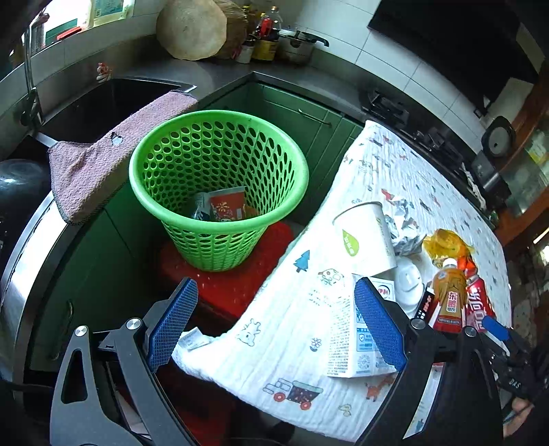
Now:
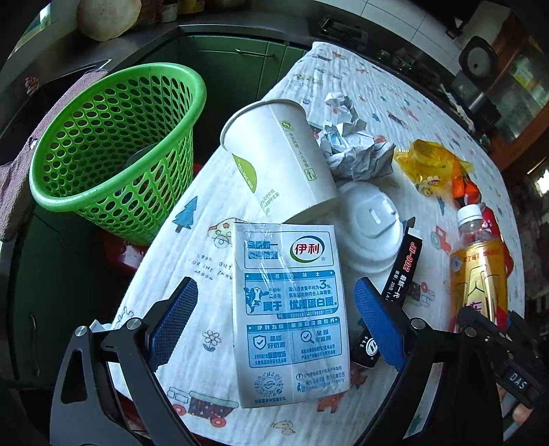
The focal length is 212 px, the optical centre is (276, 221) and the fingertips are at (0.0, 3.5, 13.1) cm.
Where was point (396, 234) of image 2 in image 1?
[418, 291]
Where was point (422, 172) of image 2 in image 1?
[438, 252]
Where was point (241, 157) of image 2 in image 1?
[350, 234]
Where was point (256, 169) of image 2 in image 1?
[359, 243]
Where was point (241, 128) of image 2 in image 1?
[351, 216]
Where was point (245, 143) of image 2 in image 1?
[353, 226]
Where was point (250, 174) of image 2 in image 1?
[354, 245]
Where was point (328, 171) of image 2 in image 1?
[393, 250]
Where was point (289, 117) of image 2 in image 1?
[379, 215]
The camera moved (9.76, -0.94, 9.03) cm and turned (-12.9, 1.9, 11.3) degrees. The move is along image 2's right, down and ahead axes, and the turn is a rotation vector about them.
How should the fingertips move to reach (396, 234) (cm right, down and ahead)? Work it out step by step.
Match in image 1: (418, 291)
Lens distortion: too large to triangulate
Depth by eye ≈ 17.0 cm
Right of the camera ≈ 10.9 cm
Down from the camera ≈ 1.2 cm
Offset = (right, down, depth) − fingertips = (10.9, 1.2, 17.0) − (0.0, 3.5, 13.1) = (10.9, -2.3, 3.9) cm
Between the fingers? no
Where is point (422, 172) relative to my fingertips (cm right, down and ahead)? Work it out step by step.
Match in image 1: (438, 252)
Lens distortion: too large to triangulate
Depth by eye ≈ 21.0 cm
Right of the camera ≈ 17.8 cm
Down from the camera ≈ -6.0 cm
Offset = (right, down, depth) − fingertips = (17.8, -6.0, 21.0) − (0.0, 3.5, 13.1) = (17.8, -9.5, 7.9) cm
Between the fingers? no
